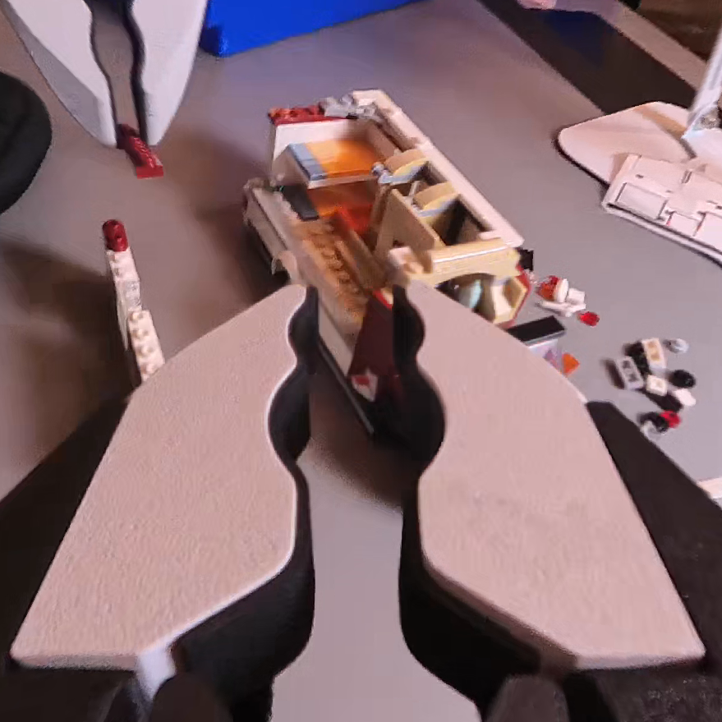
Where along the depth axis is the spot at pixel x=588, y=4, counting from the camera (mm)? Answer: Around 678 mm.
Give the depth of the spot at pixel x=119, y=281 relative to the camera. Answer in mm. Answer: Around 241 mm.
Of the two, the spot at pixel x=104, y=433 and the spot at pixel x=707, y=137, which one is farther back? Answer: The spot at pixel x=707, y=137.
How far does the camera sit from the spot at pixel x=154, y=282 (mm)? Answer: Around 288 mm.
